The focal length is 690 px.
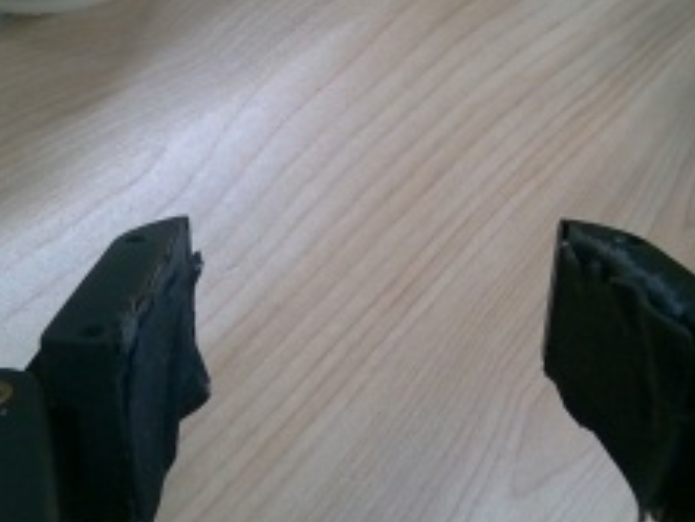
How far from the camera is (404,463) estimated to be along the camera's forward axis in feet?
0.571

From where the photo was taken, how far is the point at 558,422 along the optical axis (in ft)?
0.653

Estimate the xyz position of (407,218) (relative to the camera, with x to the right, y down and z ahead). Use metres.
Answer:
(0.017, -0.012, 0.200)

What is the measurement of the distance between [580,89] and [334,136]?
0.351 feet

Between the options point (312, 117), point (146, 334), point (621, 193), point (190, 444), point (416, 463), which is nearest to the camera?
point (146, 334)

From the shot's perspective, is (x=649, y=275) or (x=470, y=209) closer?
(x=649, y=275)

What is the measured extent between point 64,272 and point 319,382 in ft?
0.218

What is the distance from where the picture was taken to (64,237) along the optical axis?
0.155 m

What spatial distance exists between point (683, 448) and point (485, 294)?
0.128 metres

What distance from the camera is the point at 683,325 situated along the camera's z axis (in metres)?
0.075

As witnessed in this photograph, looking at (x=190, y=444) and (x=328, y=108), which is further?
(x=328, y=108)

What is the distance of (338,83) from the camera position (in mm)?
205

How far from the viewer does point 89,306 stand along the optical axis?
7.5 centimetres

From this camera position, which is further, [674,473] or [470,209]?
[470,209]

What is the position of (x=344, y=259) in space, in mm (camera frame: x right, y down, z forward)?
(-1, 0, 186)

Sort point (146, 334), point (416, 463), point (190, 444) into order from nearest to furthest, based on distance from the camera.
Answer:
point (146, 334)
point (190, 444)
point (416, 463)

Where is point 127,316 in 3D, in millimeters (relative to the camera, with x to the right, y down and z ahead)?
(-24, 6, 73)

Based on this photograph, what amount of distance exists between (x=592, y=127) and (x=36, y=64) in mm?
185

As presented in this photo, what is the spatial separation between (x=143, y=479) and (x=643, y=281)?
0.204 ft

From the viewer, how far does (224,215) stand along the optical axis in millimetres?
175

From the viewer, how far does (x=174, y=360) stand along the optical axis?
8.6 cm

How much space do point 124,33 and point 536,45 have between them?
0.482 ft

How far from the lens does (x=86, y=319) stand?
72 millimetres
